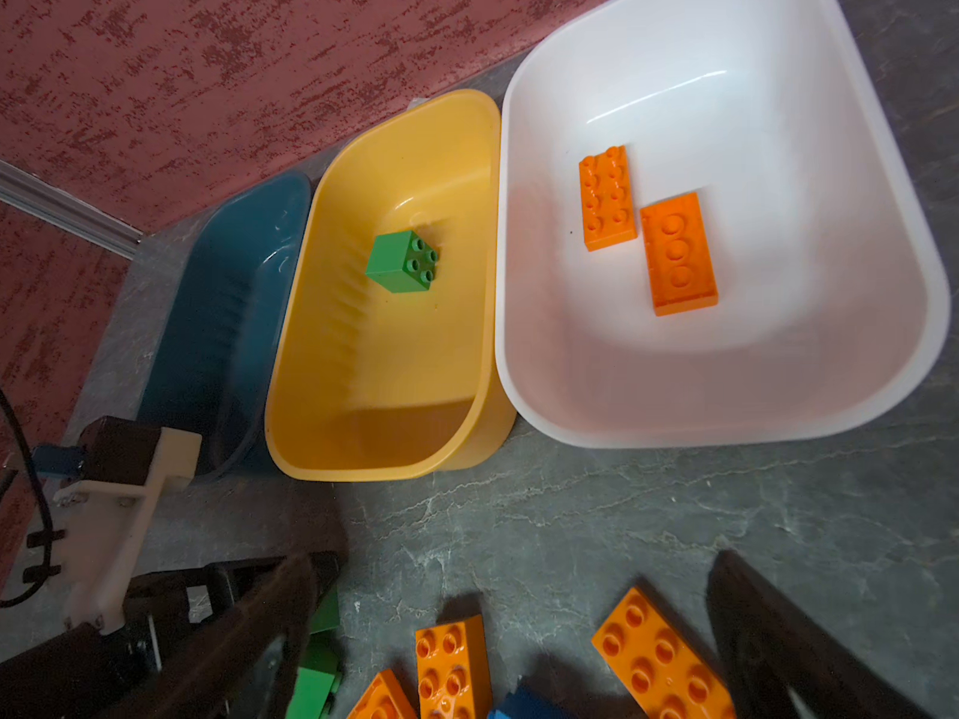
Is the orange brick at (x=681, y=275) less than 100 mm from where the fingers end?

No.

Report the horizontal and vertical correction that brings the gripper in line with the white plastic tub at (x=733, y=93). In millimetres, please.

Right by 147 mm, up by 107 mm.

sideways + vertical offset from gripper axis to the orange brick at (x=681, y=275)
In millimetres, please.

Right by 99 mm, up by 22 mm.

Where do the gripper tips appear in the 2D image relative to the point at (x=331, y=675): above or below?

Above.

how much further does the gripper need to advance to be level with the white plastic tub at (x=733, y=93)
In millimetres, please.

229 mm.

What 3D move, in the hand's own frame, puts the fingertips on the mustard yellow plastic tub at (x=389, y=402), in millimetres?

Left by 81 mm, down by 80 mm, forward by 188 mm.

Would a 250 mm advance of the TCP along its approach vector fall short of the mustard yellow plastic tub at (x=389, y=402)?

No.

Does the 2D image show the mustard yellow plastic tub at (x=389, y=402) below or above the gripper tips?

Above.

